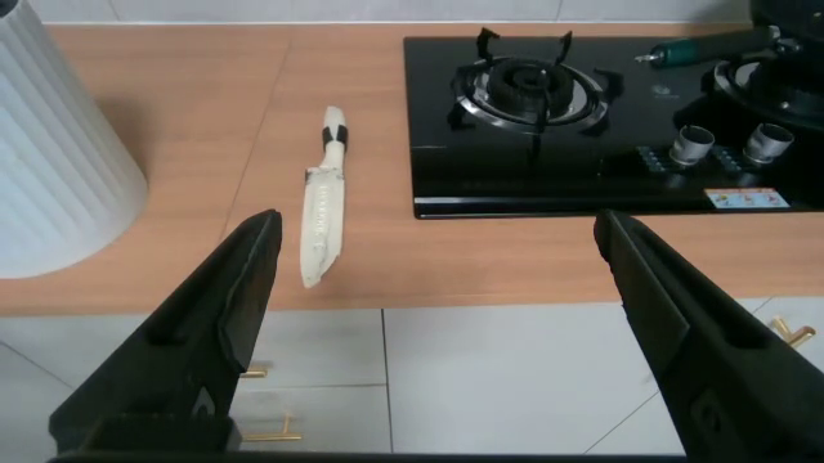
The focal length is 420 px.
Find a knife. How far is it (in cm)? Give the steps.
Position in the image: (322, 211)
Opposite edges: (304, 195), (344, 198)
Apparent size = √((344 − 304)² + (198 − 195)²) = 40 px
Real size ≈ 3.8 cm
Depth = focal length × real size / apparent size = 420 × 3.8 / 40 = 39.9 cm
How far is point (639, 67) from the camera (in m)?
0.561
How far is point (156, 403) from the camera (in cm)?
6.6
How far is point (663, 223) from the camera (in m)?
0.407
